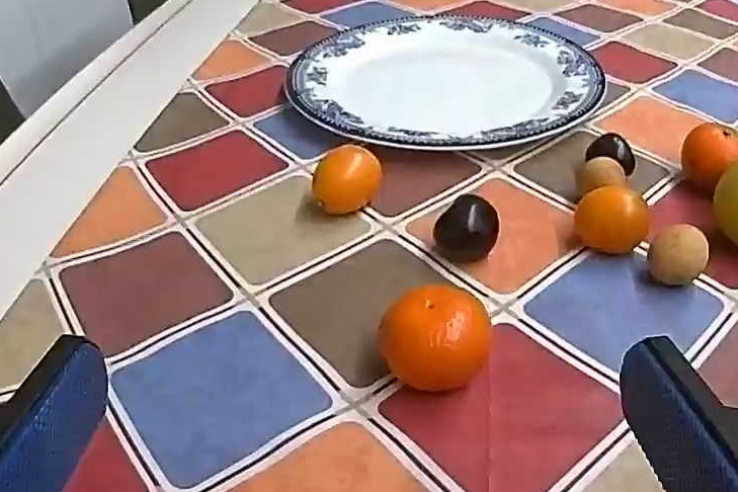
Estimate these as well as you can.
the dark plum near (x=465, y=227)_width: 28 millimetres
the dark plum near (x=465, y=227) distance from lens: 265 millimetres
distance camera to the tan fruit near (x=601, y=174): 288 millimetres
